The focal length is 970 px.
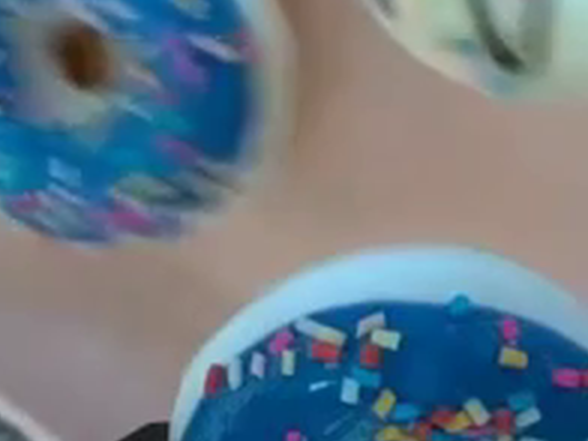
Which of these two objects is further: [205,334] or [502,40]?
[205,334]

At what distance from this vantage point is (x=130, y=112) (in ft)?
0.379

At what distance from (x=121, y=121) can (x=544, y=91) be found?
0.049 meters

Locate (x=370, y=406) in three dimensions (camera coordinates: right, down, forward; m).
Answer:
(0.007, 0.017, 0.085)

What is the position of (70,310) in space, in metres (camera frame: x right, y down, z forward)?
(-0.032, 0.013, 0.138)

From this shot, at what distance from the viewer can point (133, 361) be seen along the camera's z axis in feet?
0.457

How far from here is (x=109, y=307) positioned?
139 millimetres

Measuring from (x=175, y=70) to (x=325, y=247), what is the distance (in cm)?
3.5

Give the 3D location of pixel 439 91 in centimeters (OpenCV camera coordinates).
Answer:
(1.8, -1.6, 12.0)

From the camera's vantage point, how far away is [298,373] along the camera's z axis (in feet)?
0.280

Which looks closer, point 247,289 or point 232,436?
point 232,436

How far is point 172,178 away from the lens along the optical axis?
11.7cm

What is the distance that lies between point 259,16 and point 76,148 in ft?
0.092

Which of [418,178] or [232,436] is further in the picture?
[418,178]

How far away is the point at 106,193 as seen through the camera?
0.120 metres

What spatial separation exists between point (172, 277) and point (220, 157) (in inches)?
1.17

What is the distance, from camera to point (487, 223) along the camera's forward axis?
0.125m

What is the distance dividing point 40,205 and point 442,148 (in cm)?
5.1

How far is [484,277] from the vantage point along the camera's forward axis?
0.088 meters

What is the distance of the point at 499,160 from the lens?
0.121 m

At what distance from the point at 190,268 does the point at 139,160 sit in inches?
0.99
